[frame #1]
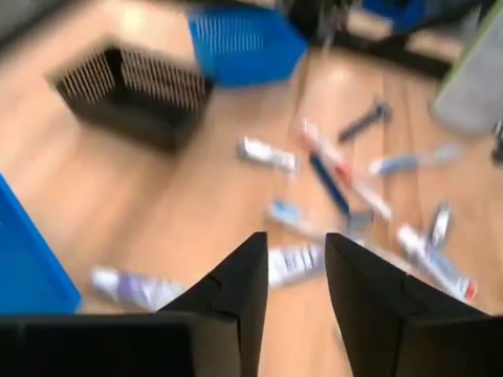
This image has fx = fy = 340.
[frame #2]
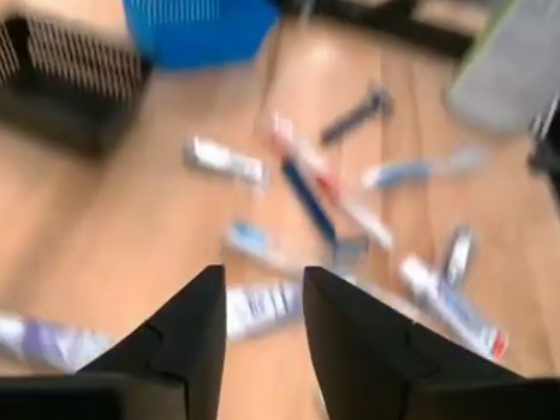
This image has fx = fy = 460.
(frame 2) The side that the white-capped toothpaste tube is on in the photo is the left.
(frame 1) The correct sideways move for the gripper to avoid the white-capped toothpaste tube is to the right.
